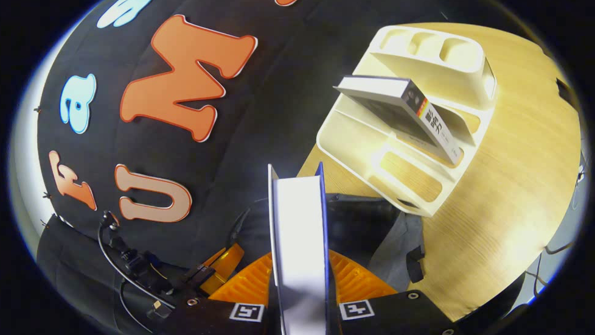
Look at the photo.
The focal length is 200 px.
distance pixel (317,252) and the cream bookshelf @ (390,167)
15.0 inches
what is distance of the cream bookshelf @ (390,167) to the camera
17.0 inches
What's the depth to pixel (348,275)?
3.9 inches
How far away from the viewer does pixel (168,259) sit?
28.3 inches
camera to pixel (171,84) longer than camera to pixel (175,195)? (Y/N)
N
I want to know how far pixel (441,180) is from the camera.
12.2 inches
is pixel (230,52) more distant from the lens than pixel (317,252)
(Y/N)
Y
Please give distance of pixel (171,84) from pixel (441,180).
27.8 inches
